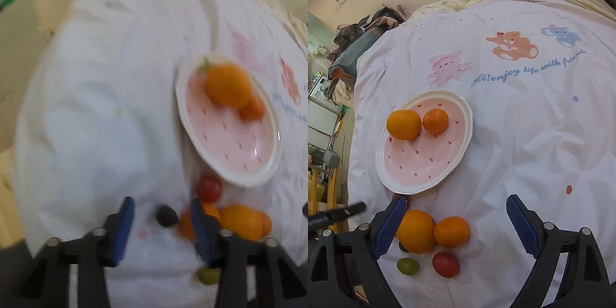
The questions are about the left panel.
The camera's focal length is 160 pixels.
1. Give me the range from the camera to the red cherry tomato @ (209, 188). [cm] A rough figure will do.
Approx. 17 centimeters.
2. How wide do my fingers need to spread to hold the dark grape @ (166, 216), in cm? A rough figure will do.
Approx. 2 centimeters.
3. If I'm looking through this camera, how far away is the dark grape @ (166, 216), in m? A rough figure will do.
Approx. 0.15 meters.
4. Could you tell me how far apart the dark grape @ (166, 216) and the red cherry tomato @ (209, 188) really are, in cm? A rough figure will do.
Approx. 6 centimeters.
